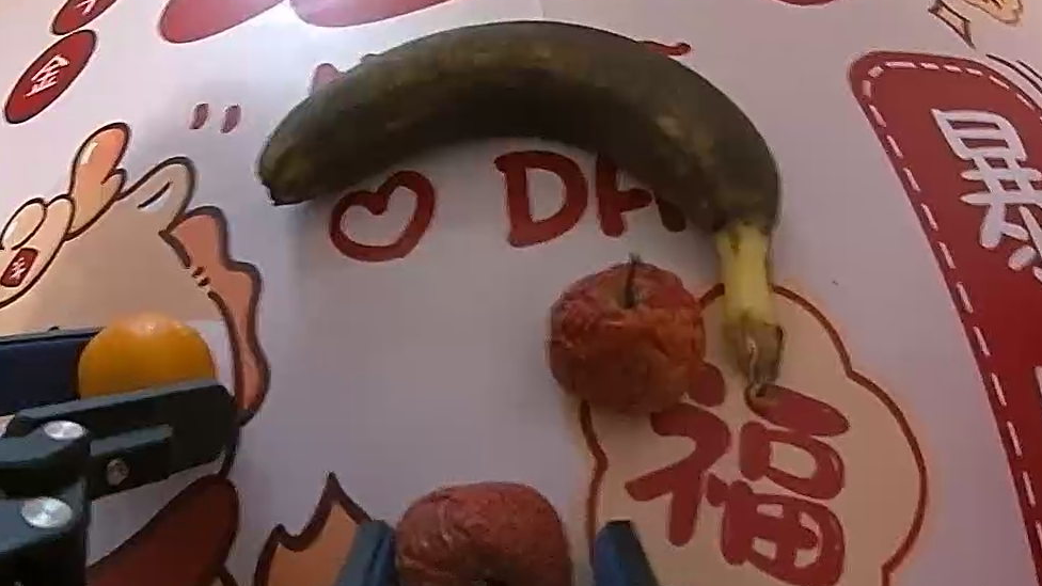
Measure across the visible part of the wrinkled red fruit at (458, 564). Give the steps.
True size ≈ 3.0 cm
Edge pixels: (397, 564), (570, 564)
Size in pixels = 570 − 397 = 173 px
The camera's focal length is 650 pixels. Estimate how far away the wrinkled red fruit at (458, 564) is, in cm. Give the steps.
Depth = focal length × true size / size in pixels = 650 × 3.0 / 173 = 11.3 cm
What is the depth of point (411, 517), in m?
0.113
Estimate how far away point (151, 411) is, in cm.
11.4
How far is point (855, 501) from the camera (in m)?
0.125
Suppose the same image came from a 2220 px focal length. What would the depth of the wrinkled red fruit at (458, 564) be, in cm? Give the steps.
Depth = focal length × true size / size in pixels = 2220 × 3.0 / 173 = 38.5 cm
